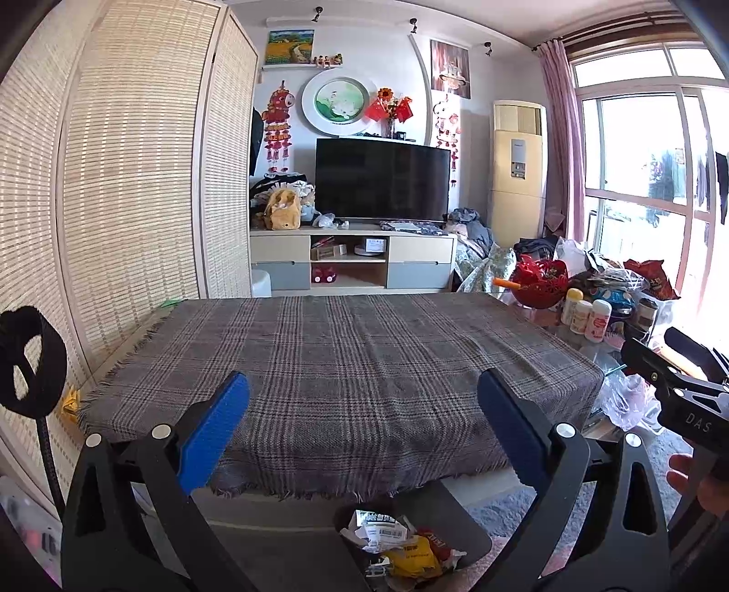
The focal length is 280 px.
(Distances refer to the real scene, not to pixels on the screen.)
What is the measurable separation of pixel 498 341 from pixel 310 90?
229.0 centimetres

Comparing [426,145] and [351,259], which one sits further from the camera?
[426,145]

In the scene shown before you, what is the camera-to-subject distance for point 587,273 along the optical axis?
2.368ft

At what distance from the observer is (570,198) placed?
63.75 inches

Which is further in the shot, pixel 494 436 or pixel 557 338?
pixel 557 338

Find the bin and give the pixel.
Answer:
(474, 542)

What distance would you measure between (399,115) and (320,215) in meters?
1.06

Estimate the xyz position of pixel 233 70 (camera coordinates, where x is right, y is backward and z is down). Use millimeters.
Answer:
(-526, -763, -894)

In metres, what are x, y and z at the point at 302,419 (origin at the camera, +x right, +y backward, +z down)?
(-0.084, -0.346, 0.169)

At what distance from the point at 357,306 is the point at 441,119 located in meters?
2.17

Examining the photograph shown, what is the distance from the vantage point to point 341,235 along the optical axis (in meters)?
1.90

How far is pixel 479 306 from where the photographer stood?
2.549ft

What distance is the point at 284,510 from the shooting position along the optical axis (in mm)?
410

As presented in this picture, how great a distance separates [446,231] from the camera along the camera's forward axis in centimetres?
206.9

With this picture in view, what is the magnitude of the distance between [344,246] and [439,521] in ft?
5.76

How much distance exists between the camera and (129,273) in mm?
588

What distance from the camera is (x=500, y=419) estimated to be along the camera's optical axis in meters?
0.09

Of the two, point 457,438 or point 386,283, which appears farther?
point 386,283
